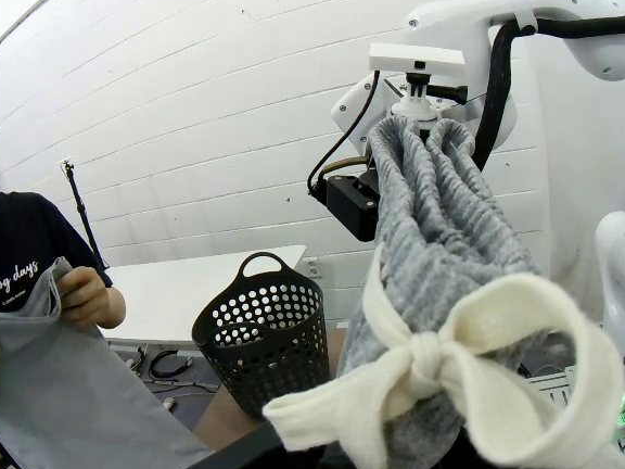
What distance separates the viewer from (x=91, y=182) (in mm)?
2190

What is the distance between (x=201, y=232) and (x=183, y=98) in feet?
2.40

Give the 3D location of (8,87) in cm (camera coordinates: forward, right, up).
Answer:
(208.1, -220.5, 106.5)

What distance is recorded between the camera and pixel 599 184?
1.45 meters

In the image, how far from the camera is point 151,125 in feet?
6.39

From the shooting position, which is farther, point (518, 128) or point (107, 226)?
point (107, 226)

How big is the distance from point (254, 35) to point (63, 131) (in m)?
1.42

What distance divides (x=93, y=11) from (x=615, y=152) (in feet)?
9.19

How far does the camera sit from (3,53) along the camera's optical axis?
1.97 m

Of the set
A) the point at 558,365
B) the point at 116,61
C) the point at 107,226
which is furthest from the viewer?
the point at 107,226

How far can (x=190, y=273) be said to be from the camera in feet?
4.79

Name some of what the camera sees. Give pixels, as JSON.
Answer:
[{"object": "white drawstring", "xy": [443, 370]}]

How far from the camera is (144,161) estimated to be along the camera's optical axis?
6.675ft

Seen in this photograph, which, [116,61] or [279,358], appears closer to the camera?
[279,358]

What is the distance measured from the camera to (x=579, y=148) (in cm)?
142.1

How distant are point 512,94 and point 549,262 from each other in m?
0.82

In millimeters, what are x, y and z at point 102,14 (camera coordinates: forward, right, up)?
(1750, -1188, 1243)

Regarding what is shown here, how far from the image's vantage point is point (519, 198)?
63.39 inches
